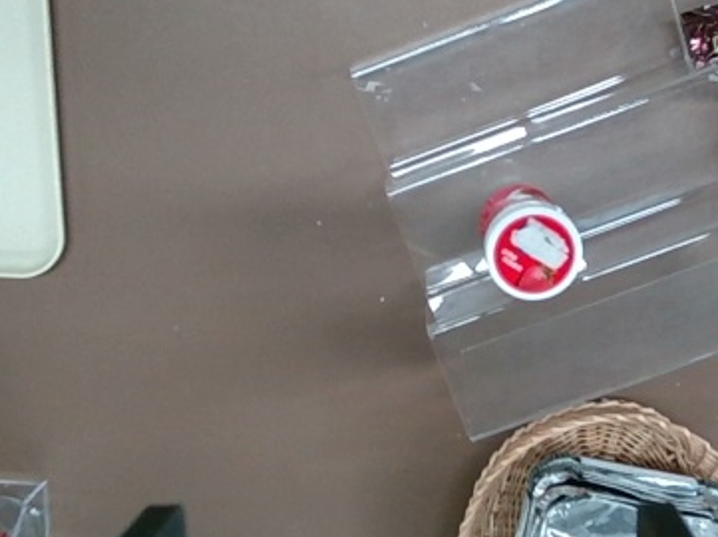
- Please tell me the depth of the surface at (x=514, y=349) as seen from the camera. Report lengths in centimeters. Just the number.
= 48.9
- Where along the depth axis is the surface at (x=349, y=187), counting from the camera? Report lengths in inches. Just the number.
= 23.2
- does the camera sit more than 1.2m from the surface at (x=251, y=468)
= no
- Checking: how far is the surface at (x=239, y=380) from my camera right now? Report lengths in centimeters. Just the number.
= 64.2
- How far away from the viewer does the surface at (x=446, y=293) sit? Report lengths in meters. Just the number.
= 0.575
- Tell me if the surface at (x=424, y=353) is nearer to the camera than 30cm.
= no
